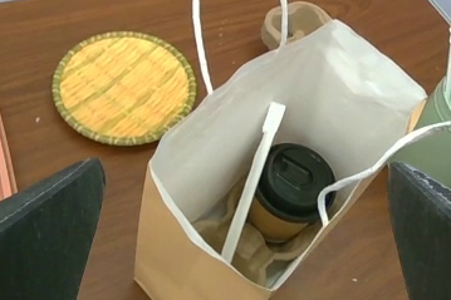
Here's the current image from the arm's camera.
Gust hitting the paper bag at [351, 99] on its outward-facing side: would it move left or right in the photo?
Left.
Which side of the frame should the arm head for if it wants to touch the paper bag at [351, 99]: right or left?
Right.
